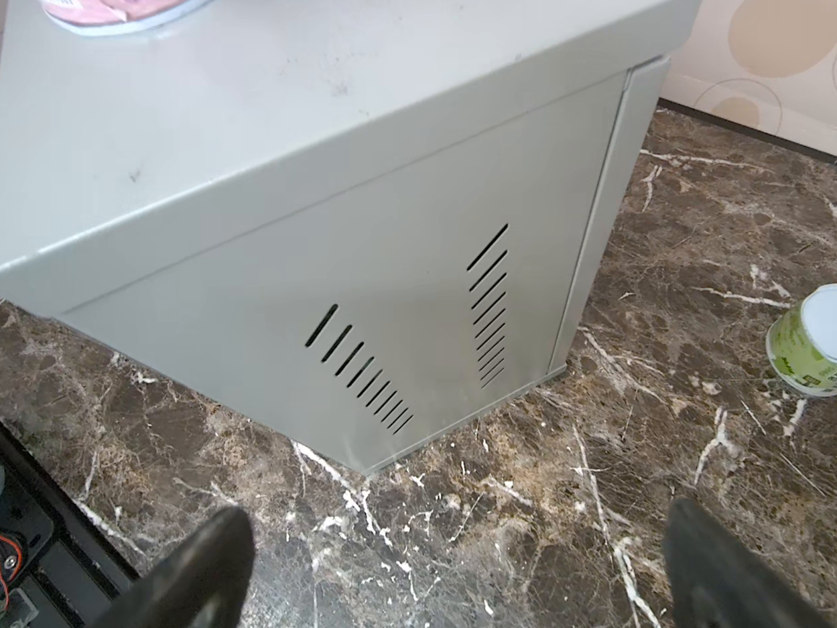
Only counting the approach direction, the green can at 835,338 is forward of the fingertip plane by 242 mm.
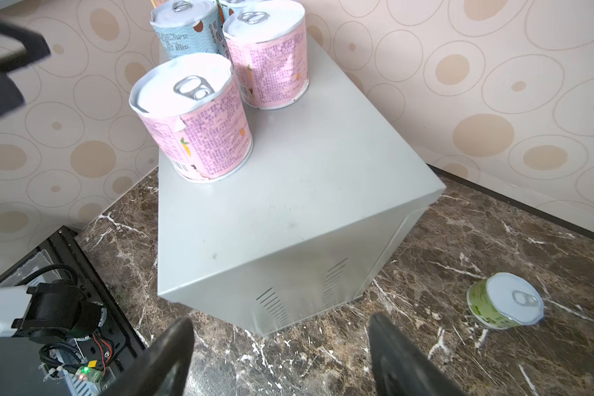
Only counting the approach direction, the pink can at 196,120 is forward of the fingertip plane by 90 mm.
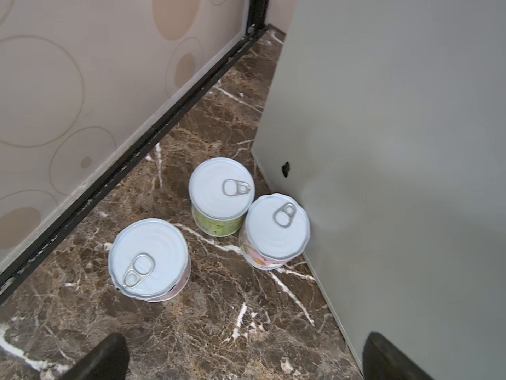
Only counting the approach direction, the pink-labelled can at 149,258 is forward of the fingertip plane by 132 mm.
